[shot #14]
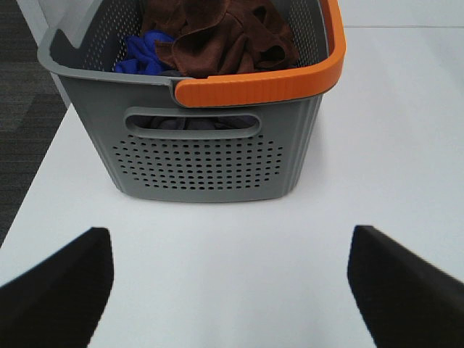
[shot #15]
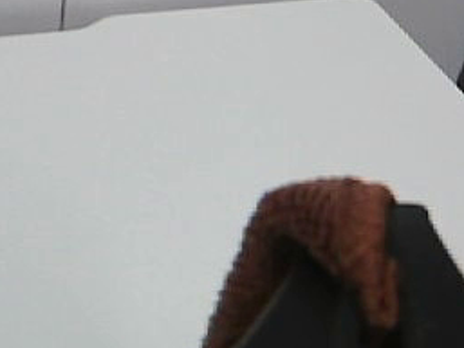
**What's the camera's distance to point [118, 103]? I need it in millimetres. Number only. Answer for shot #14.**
306

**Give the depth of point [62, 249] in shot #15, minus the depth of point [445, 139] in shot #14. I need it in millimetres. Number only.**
361

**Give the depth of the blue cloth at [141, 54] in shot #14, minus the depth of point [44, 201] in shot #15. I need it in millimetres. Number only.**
-420

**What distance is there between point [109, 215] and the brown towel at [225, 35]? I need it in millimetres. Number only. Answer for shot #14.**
249

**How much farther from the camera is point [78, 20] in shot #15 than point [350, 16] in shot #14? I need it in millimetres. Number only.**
442

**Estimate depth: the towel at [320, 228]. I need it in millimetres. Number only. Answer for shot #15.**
105

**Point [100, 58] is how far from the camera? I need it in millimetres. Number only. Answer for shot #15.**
1090

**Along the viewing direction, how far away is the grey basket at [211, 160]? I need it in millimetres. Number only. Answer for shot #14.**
360

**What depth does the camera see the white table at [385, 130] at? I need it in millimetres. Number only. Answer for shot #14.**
509

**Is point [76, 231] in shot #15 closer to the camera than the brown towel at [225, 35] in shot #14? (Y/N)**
N

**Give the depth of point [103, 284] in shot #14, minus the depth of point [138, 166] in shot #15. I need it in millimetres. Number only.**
-844

